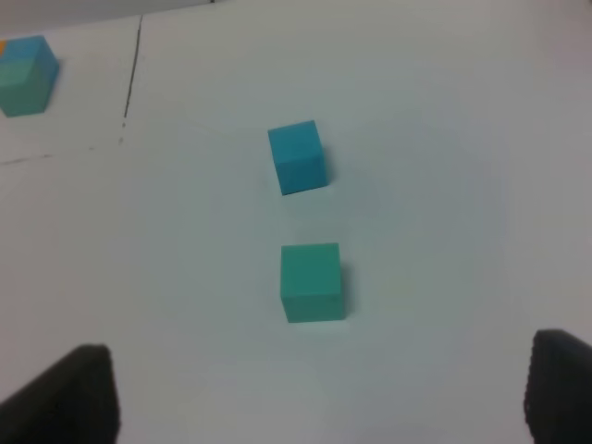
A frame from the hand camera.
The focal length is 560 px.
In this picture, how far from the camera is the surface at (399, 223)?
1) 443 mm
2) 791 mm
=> 1)
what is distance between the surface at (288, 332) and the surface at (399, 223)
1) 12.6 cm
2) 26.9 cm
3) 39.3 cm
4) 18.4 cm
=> 1)
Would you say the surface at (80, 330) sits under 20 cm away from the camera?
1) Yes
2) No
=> 2)
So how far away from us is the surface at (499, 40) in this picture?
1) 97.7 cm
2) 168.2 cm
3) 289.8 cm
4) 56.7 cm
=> 4)
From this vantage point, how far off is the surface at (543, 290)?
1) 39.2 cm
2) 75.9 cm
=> 1)
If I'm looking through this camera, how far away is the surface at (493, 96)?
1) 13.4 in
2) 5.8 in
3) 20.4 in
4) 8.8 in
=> 3)
